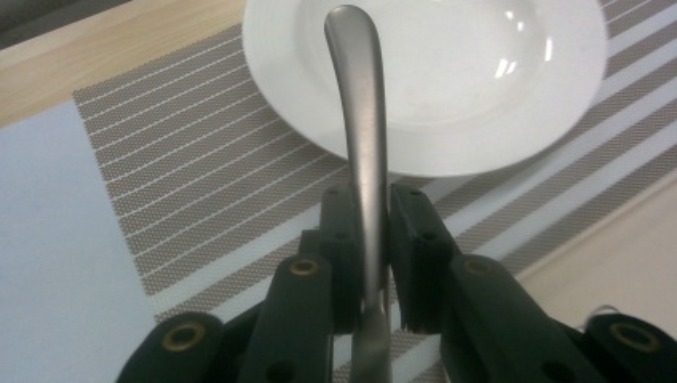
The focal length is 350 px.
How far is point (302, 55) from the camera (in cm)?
20.9
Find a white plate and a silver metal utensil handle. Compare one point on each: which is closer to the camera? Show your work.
White plate: at (494, 61), depth ≈ 22.1 cm
Silver metal utensil handle: at (348, 26), depth ≈ 10.7 cm
Depths: 10.7 < 22.1
Closer to the camera: silver metal utensil handle
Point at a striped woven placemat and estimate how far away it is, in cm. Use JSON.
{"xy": [217, 179], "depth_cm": 20.5}
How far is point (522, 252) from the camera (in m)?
0.185
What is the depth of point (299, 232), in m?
0.192
